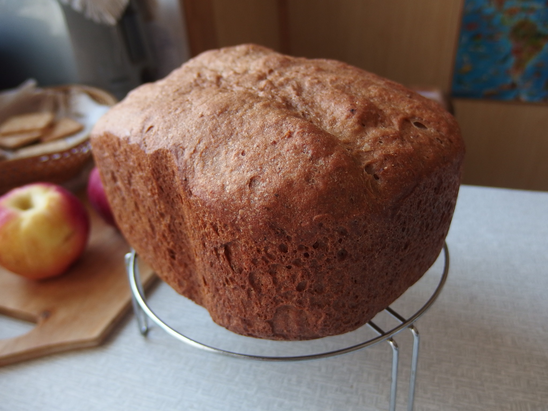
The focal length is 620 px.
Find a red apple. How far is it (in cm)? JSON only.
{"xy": [99, 197], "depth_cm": 48.4}
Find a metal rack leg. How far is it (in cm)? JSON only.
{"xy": [136, 306], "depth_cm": 38.8}
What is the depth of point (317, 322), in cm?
30.3
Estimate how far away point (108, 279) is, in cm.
44.0
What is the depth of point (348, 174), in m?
0.279
